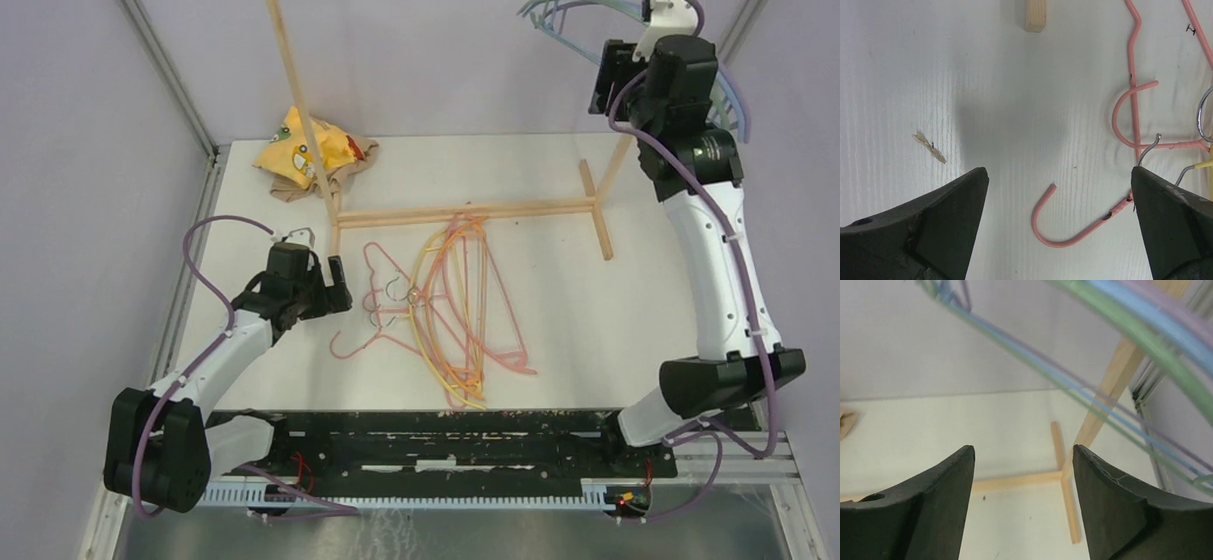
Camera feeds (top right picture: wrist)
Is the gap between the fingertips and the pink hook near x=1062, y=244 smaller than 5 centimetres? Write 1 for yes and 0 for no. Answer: 0
